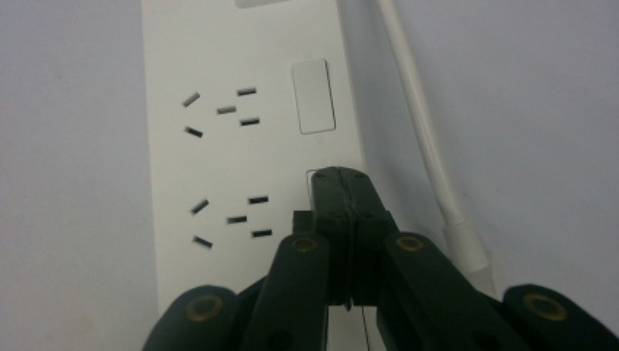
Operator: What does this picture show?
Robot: A black robotic gripper is held over a white power strip with a white cable beside it on a pale surface.
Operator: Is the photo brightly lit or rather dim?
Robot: The photo is rather dim, with soft, muted light.
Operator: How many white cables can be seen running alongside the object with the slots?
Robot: One
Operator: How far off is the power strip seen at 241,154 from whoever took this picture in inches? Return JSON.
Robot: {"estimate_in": 4.9}
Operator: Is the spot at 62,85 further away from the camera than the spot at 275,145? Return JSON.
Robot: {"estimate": true}
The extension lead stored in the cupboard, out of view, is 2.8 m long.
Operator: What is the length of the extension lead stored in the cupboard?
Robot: 2.8 m
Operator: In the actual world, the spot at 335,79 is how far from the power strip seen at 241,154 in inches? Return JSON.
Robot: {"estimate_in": 1.9}
